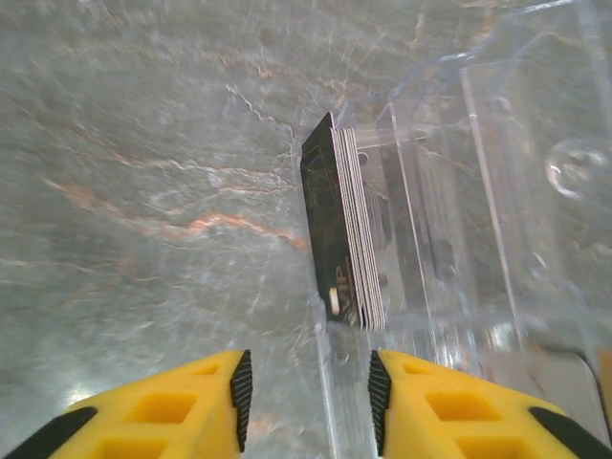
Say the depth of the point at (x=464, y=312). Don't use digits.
Twenty centimetres
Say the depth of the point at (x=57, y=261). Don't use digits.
Twenty-one centimetres
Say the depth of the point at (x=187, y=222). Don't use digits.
Twenty-one centimetres
